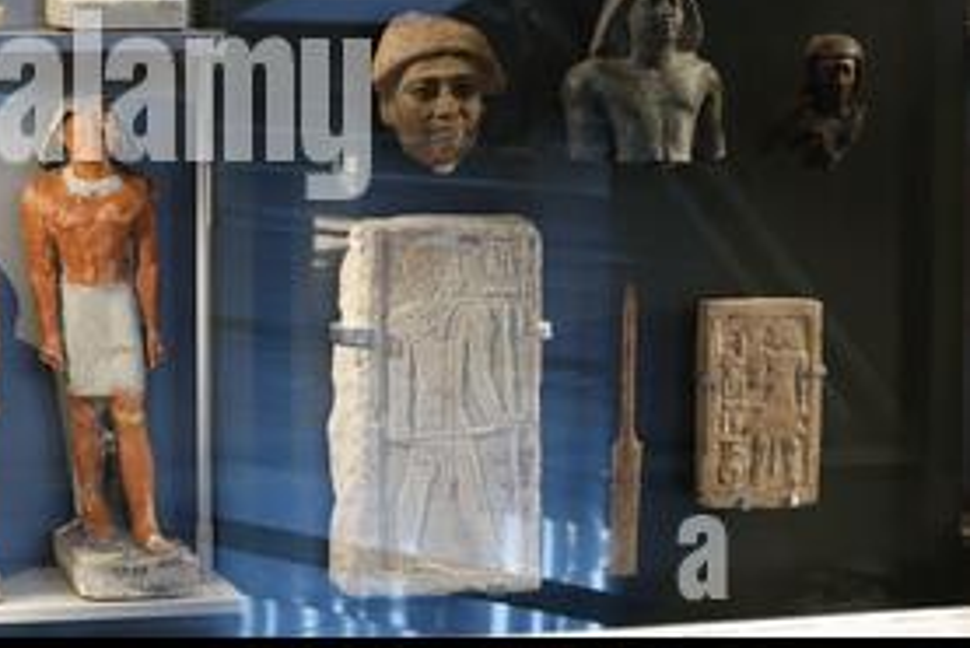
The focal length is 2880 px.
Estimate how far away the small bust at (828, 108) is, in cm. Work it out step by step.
Endpoints: (843, 33), (820, 167)
True size ≈ 22.1 cm
Size in the image = √((843 - 820)² + (167 - 33)²) = 136 px
Distance from the camera = focal length × true size / size in the image = 2880 × 22.1 / 136 = 468.0 cm
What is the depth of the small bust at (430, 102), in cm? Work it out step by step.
Endpoints: (438, 13), (438, 174)
True size ≈ 25.3 cm
Size in the image = 174 - 13 = 161 px
Distance from the camera = focal length × true size / size in the image = 2880 × 25.3 / 161 = 452.6 cm
